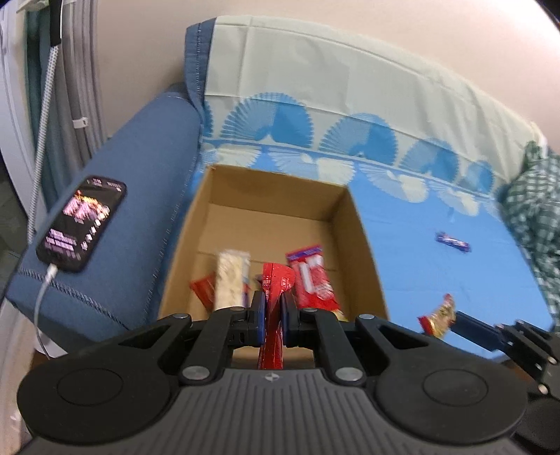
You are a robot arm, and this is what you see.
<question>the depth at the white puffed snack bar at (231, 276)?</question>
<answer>14.8 inches.</answer>
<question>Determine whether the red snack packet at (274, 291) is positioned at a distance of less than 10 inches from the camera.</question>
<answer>Yes.</answer>
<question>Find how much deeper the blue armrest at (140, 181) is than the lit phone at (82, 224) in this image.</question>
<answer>4.4 inches.</answer>
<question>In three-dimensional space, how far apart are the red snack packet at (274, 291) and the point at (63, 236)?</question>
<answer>10.9 inches.</answer>
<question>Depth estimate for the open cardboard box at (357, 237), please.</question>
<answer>17.1 inches.</answer>
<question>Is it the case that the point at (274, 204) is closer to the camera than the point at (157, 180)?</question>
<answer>No.</answer>
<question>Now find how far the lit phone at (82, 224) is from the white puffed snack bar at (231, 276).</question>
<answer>8.8 inches.</answer>
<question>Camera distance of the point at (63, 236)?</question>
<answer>9.6 inches.</answer>
